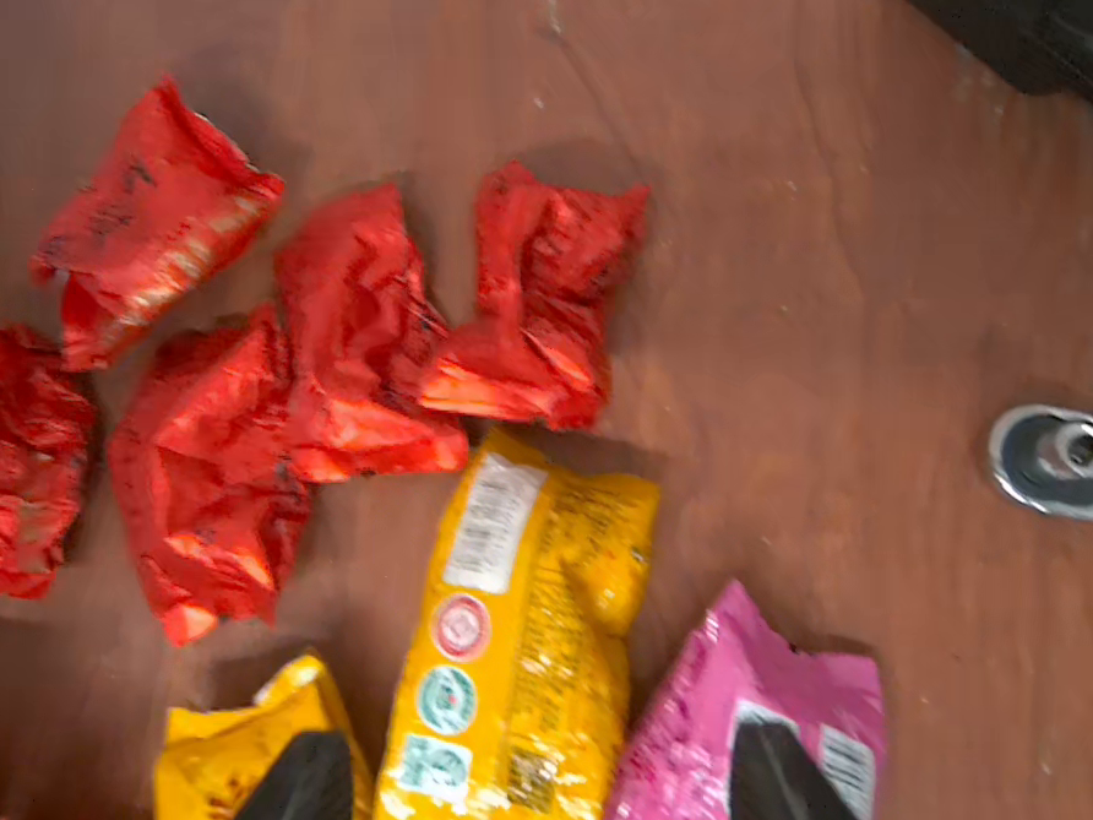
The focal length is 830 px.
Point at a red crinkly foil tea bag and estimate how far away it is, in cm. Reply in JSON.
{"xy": [173, 208], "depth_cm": 25.9}
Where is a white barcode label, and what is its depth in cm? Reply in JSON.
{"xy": [507, 484], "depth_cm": 23.4}
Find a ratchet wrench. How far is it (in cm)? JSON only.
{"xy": [1071, 463], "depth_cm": 22.0}
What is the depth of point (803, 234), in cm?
26.0
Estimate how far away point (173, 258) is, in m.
0.258
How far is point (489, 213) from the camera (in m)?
0.252
